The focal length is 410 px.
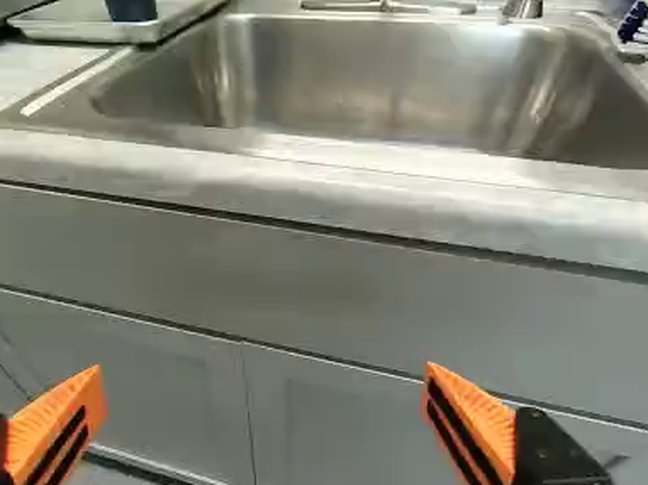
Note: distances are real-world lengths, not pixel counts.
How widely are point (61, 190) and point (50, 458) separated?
0.279m

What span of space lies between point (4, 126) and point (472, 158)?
389mm

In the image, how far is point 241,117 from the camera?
2.427ft

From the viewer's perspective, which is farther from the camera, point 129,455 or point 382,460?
point 129,455

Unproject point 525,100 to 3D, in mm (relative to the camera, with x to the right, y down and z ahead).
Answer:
(286, -201, 666)

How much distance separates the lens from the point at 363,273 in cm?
32.9

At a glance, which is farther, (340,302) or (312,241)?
(340,302)

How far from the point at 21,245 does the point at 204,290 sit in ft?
0.665

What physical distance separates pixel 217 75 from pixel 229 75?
0.023 metres

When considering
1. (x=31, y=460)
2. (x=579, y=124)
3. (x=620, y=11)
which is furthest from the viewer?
(x=620, y=11)

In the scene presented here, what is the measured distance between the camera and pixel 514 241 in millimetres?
290

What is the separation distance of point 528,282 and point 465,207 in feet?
0.251

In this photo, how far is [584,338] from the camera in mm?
335

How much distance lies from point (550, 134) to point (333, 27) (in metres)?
0.345

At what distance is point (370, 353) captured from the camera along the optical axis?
1.294 ft

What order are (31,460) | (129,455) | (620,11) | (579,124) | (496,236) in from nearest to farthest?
(31,460) → (496,236) → (579,124) → (620,11) → (129,455)

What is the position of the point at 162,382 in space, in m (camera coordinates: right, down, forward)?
(-0.229, 0.198, 0.531)

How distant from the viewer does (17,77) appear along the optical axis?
0.427 meters

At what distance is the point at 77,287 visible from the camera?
410 millimetres

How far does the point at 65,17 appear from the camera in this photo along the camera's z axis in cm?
53.9

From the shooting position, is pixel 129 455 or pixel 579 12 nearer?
pixel 579 12

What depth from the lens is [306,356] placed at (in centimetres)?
41.5

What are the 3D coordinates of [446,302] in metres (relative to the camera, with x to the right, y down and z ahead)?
(0.094, 0.049, 0.334)
